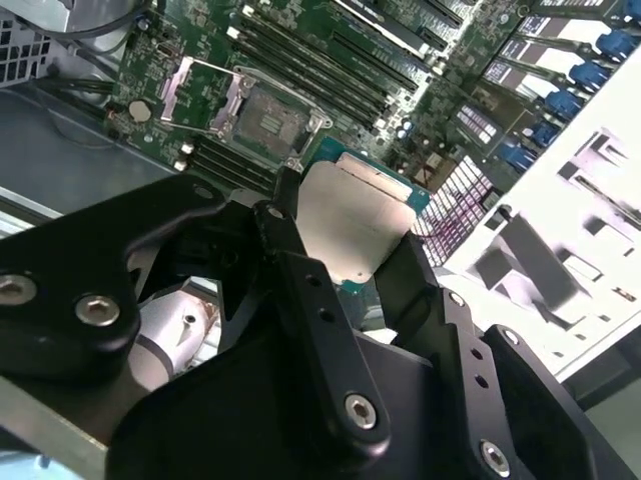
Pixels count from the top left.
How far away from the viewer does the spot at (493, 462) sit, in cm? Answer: 6.7 cm
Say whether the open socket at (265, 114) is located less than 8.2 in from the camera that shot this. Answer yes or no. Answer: no
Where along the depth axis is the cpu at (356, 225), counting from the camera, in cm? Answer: 14.7 cm
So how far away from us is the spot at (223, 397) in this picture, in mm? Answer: 64 mm
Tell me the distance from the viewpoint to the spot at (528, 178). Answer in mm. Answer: 245 mm
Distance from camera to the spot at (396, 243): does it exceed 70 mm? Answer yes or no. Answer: yes
